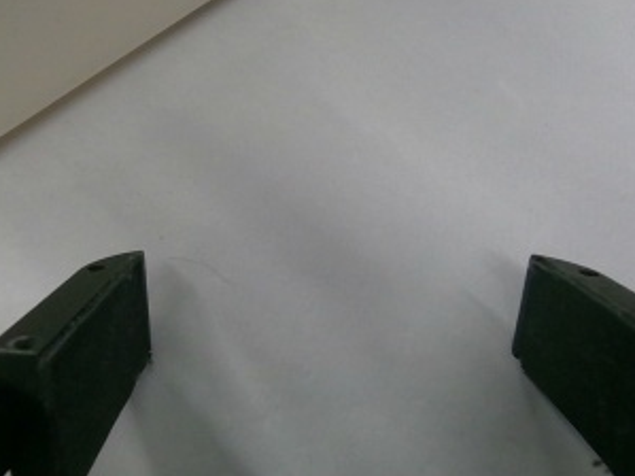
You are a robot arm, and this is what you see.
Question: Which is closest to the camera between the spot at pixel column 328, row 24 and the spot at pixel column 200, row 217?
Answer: The spot at pixel column 200, row 217.

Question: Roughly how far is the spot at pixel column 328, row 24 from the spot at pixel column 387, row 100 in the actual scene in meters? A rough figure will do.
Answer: About 0.04 meters.

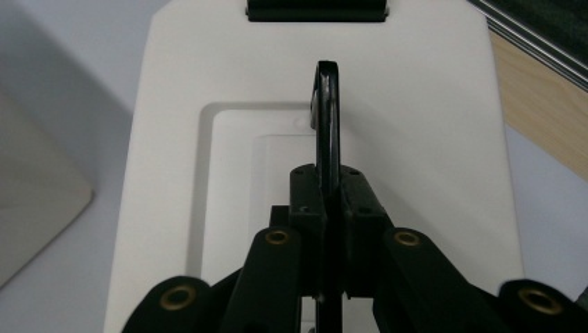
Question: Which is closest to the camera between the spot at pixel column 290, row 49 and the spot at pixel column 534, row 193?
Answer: The spot at pixel column 290, row 49.

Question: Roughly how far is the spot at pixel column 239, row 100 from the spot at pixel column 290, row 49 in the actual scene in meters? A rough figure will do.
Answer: About 0.04 meters.

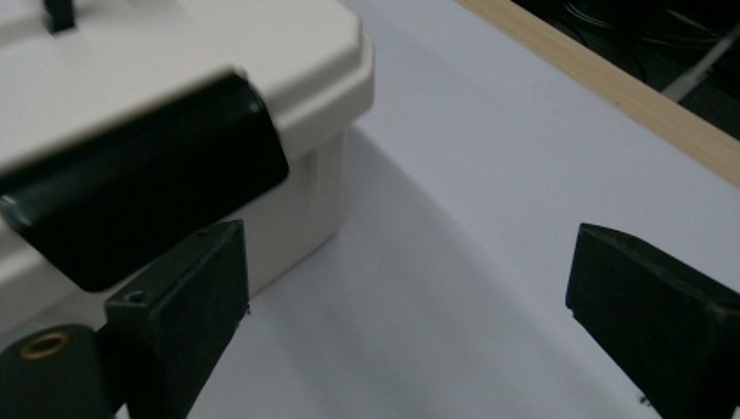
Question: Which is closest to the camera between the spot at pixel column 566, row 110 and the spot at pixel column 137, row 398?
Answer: The spot at pixel column 137, row 398.

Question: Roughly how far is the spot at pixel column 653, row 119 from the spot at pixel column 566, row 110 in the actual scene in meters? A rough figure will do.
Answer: About 0.10 meters.

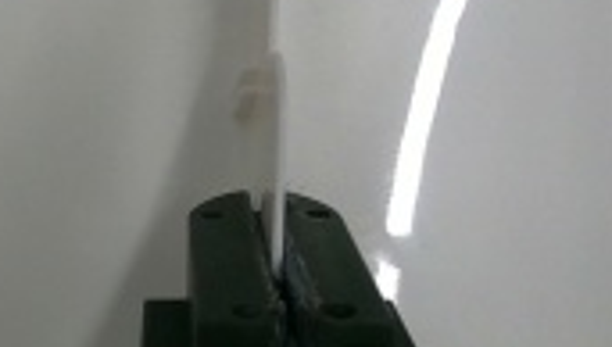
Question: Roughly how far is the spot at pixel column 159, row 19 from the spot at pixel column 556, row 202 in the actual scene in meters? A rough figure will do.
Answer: About 0.10 meters.

